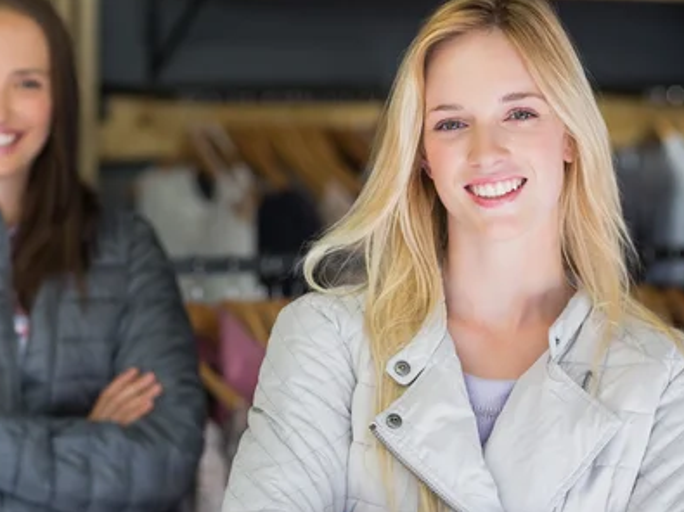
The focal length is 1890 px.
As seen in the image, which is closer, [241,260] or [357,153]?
[241,260]

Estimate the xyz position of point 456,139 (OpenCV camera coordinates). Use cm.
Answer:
(15, -15, 241)

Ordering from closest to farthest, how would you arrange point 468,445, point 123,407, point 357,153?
point 468,445
point 123,407
point 357,153

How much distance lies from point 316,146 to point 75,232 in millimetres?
1737

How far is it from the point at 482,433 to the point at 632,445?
0.19 meters

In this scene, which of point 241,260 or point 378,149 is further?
point 241,260

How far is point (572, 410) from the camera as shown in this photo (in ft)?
7.66

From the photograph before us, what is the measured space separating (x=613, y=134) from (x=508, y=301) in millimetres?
2968

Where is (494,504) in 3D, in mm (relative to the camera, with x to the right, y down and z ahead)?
(186, 303, 2305)

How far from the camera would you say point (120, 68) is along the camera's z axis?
5129mm

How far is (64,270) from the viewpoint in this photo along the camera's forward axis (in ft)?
10.3

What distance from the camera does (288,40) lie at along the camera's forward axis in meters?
5.34

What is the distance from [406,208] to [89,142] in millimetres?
2430

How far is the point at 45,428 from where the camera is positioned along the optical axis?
2.94m

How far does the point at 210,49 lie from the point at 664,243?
136 cm

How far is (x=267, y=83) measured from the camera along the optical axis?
208 inches

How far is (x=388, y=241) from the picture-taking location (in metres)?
2.54

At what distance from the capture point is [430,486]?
7.65 feet

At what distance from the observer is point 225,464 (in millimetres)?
3569

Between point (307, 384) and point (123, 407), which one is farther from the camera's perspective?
point (123, 407)

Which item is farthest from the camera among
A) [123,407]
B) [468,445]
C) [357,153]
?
[357,153]

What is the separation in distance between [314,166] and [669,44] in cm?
156

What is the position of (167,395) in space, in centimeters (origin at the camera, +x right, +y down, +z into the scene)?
(-28, 23, 306)
